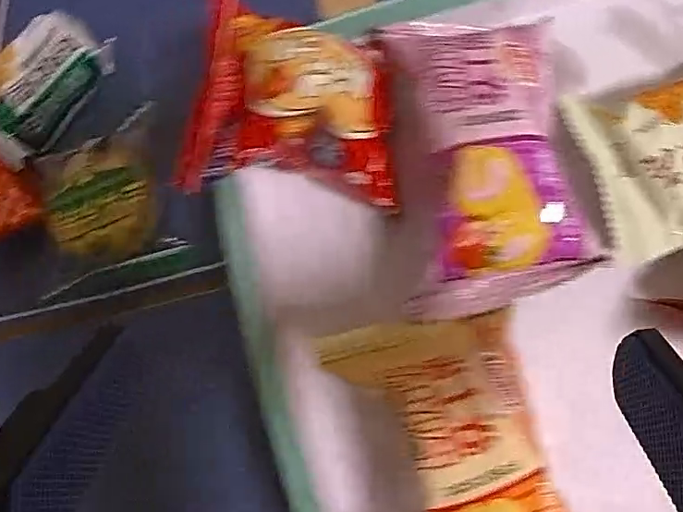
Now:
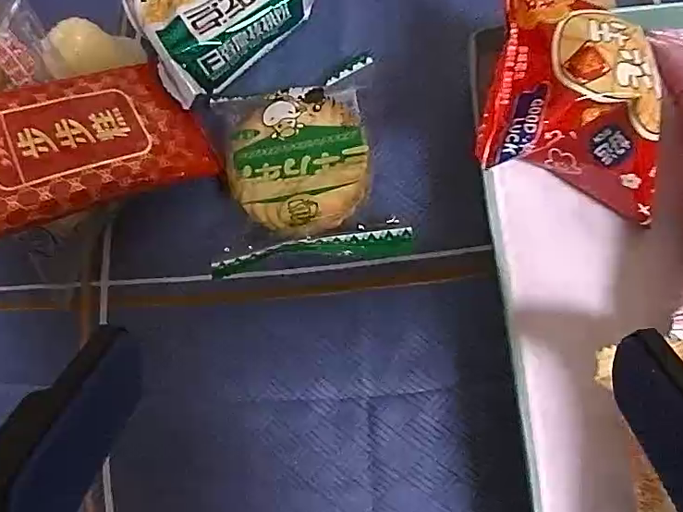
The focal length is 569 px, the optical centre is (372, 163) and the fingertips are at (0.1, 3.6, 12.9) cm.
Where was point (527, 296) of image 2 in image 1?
[286, 294]
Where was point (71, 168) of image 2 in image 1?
out of view
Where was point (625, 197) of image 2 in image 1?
[363, 192]
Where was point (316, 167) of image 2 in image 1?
[104, 205]
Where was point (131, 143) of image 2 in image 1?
out of view
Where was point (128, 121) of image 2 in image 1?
out of view
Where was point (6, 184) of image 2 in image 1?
out of view
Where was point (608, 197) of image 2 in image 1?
[354, 193]
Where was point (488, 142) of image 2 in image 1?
[191, 171]
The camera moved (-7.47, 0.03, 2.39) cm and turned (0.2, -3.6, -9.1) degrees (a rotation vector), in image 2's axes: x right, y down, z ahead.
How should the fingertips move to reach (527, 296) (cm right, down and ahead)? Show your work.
Match in image 1: (286, 294)
Lens distortion: small
Without the rotation = (286, 294) rotated by (-0.2, 3.6, 9.1) degrees = (302, 283)
Disparity in x = 302 - 527 = -225 px
Pixels from centre = 302 - 372 = -70 px
Depth = (focal length * move right - pixels from centre * move ahead) / disparity = (569 * (-7.47) - (-70) * 2.39) / (-225) = (-4250.43 - (-167.3)) / (-225) = -4083.13 / (-225) = 18.1 cm
Right of the camera ~ 5.2 cm
Down from the camera ~ 4.4 cm
Offset = (right, down, depth) - fingertips = (5.2, 4.4, 18.1) - (0.1, 3.6, 12.9) = (5.1, 0.8, 5.2) cm
Between the fingers? no
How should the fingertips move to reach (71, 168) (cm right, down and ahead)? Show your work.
Match in image 1: out of view, so can't triangulate
Depth by eye ~ 16.8 cm
Right of the camera ~ -9.9 cm
Down from the camera ~ 0.2 cm
Offset = (right, down, depth) - fingertips = (-9.9, 0.2, 16.8) - (0.1, 3.6, 12.9) = (-10.0, -3.4, 3.9) cm
Between the fingers? no
